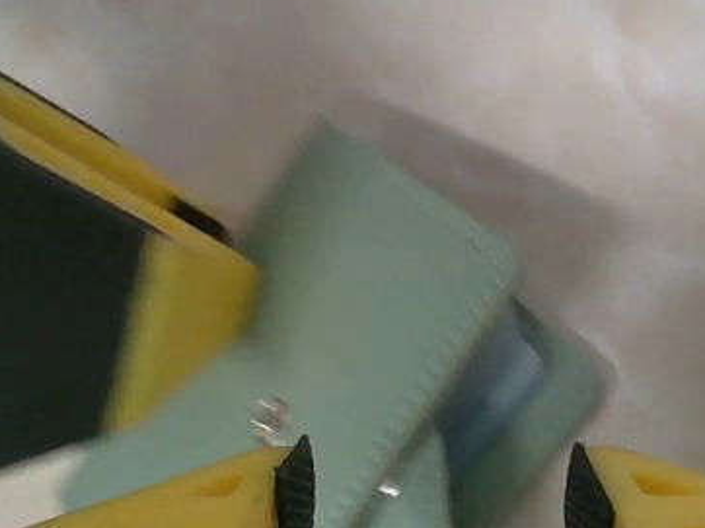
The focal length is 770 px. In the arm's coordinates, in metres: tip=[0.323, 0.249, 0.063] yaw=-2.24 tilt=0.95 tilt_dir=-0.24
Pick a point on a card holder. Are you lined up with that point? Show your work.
Card holder: pixel (376, 304)
Where the gripper would land if it went straight down: (580, 489)
Gap right in the picture ≈ -0.027 m
Gap up in the picture ≈ 0.031 m
Picture right, in the arm's axes = (cos(yaw), sin(yaw)) = (cos(-2.24), sin(-2.24)) = (-0.620, -0.784)
Picture up, in the arm's axes = (-sin(yaw), cos(yaw)) = (0.784, -0.620)
Move = gap right × picture right + gap up × picture up = -0.027 × (-0.620, -0.784) + 0.031 × (0.784, -0.620) = (0.041, 0.002) m
New position = tip + move = (0.323, 0.249) + (0.041, 0.002) = (0.364, 0.251) m
Distance to move = √(0.041² + 0.002²) = 0.041 m
Lined up (within 0.02 m)? 0.041 ≥ 0.02, so no
